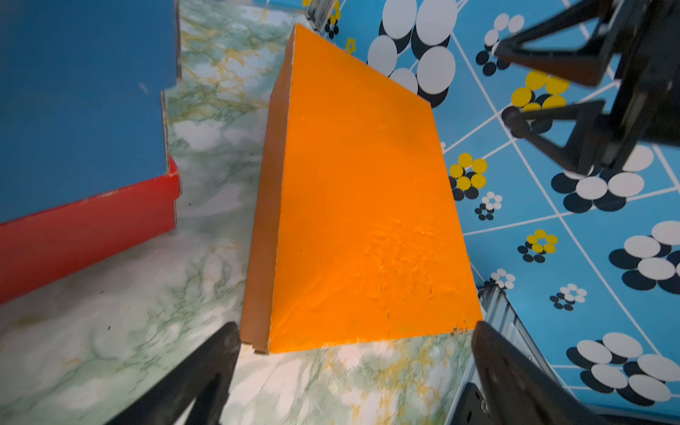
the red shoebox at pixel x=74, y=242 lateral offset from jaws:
18.9 centimeters left.
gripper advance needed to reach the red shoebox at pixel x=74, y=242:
7.0 centimeters.
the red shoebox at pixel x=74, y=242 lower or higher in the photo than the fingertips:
Higher.
